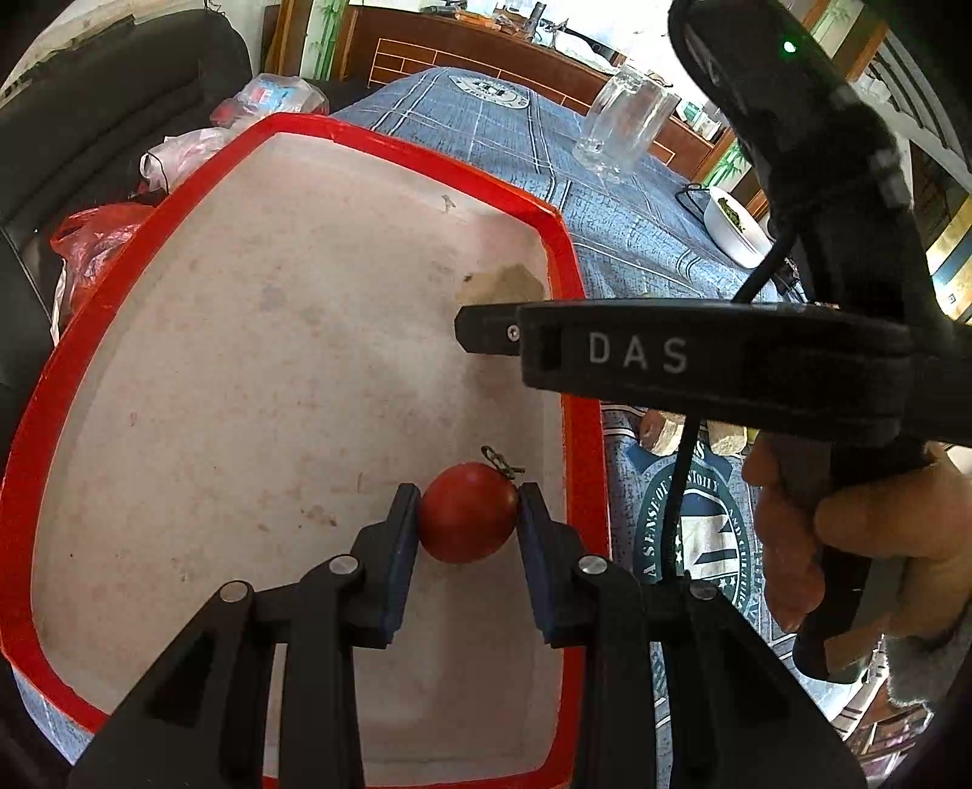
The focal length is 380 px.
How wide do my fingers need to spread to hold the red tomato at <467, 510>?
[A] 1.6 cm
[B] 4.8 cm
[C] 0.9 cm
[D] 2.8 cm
[D] 2.8 cm
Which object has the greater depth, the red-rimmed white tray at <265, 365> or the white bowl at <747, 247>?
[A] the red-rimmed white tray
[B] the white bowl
[B] the white bowl
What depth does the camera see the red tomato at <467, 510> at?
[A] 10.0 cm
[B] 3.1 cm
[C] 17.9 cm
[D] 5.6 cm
[A] 10.0 cm
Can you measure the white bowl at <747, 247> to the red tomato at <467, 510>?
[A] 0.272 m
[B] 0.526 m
[B] 0.526 m
